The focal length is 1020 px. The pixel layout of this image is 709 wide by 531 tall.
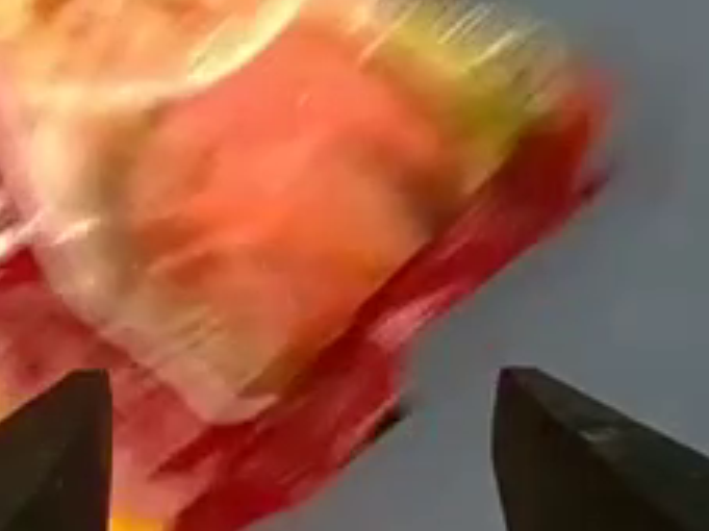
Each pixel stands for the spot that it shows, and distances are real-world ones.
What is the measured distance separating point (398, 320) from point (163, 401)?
2.7 cm

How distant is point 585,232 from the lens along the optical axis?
5.31 inches

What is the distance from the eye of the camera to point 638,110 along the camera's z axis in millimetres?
131

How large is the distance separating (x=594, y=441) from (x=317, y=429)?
0.036 meters

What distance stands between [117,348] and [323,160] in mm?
30

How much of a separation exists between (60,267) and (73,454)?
2.9 centimetres

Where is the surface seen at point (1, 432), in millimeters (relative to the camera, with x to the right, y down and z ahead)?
(-31, 14, 85)

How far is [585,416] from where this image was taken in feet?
0.312

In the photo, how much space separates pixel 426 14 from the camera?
0.103 metres

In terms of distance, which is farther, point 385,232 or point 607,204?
point 607,204

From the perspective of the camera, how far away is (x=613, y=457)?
8.7cm

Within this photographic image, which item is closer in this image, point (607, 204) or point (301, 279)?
point (301, 279)

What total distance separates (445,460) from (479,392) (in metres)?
0.011

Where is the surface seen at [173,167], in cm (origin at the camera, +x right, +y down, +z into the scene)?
(-1.9, -1.0, 10.4)

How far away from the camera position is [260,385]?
4.39 inches

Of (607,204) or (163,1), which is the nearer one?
(163,1)

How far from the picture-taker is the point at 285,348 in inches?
4.35

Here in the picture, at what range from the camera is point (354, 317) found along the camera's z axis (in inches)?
4.40

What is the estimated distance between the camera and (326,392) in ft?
0.375

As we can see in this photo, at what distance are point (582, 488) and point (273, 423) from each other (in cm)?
3.7

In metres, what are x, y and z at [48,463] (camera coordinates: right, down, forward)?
(-0.025, 0.016, 0.080)
